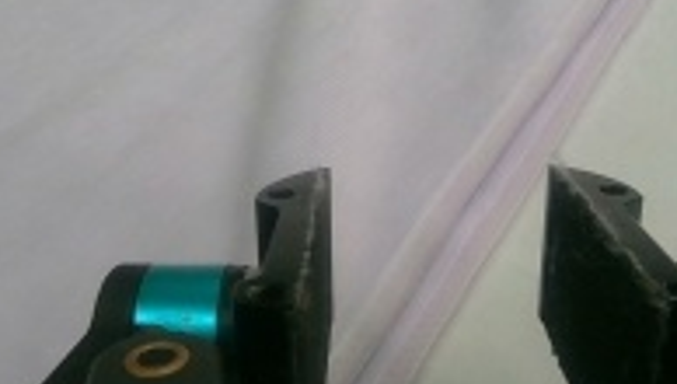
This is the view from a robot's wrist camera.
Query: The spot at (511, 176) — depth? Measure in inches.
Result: 6.6 in
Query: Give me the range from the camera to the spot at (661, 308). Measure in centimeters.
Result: 7.0 cm
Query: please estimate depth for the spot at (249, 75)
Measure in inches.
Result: 8.0 in
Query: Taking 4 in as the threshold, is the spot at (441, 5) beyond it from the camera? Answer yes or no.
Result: Yes
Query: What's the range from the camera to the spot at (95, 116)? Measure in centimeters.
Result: 20.2 cm
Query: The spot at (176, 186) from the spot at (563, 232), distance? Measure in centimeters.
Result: 10.8 cm
